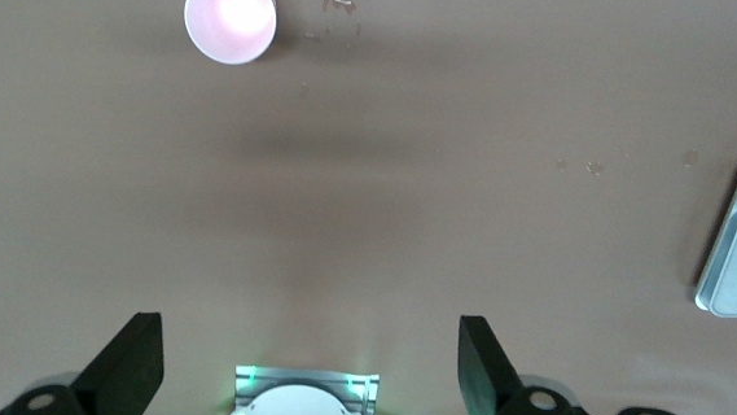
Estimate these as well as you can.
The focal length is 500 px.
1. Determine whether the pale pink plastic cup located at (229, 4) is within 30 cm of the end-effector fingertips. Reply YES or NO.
NO.
